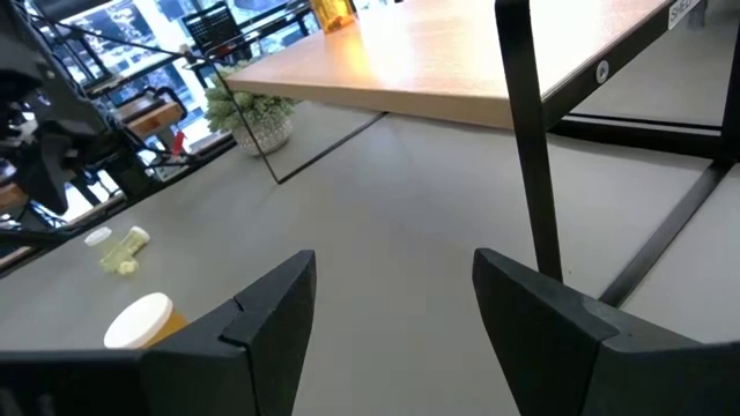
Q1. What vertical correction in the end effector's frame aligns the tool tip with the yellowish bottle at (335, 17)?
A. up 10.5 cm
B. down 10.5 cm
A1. A.

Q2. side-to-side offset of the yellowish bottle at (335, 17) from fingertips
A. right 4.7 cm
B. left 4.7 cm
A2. B.

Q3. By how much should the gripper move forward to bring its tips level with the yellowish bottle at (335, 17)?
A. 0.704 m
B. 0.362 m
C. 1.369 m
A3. B.

